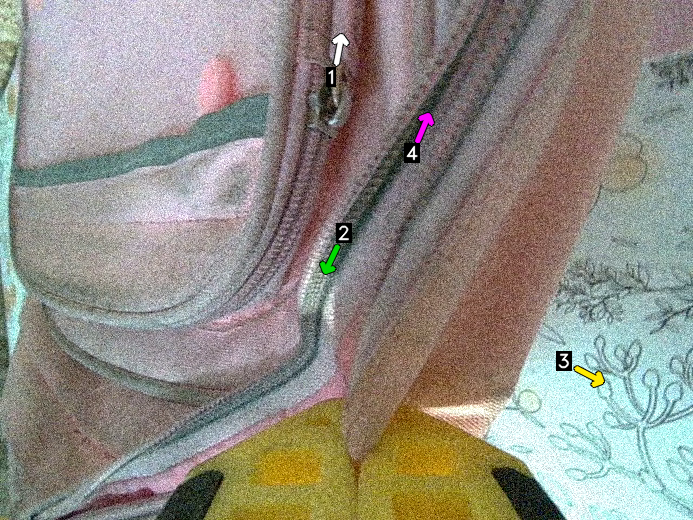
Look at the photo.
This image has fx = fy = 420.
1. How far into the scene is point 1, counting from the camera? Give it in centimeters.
11.3
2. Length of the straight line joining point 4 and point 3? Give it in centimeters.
8.8
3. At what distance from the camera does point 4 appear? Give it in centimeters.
8.3
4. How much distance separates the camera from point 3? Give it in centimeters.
11.5
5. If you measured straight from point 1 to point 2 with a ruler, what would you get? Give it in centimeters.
6.4
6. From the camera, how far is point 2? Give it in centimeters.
9.9
